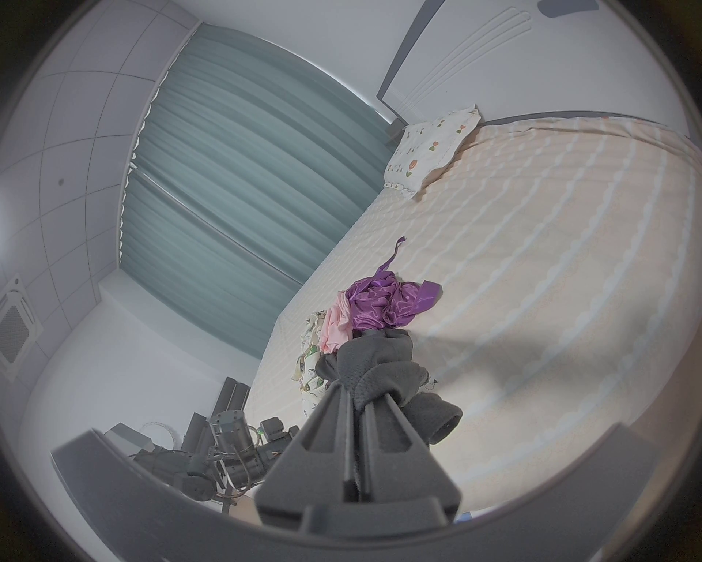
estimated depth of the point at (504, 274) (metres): 0.257
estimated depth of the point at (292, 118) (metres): 1.206
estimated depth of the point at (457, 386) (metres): 0.230
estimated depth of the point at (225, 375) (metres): 2.179
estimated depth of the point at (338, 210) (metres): 1.646
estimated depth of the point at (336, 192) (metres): 1.559
